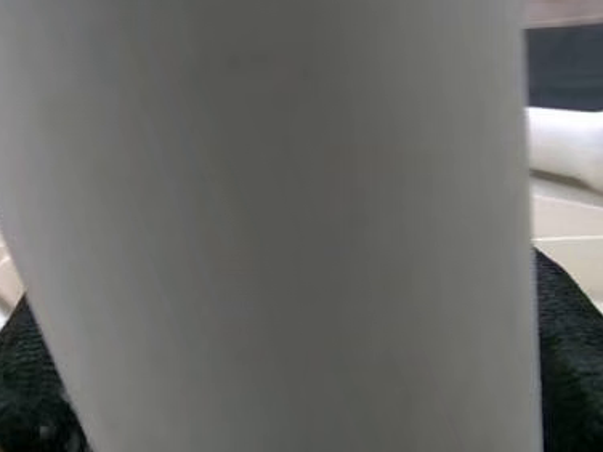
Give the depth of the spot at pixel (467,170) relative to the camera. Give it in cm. 5.4 cm
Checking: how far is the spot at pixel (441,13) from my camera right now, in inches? 1.9 in
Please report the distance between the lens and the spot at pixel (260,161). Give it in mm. 48 mm
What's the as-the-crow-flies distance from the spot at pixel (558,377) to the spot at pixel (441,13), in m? 0.039 m
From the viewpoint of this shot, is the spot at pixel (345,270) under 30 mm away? No
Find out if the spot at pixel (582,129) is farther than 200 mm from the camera Yes
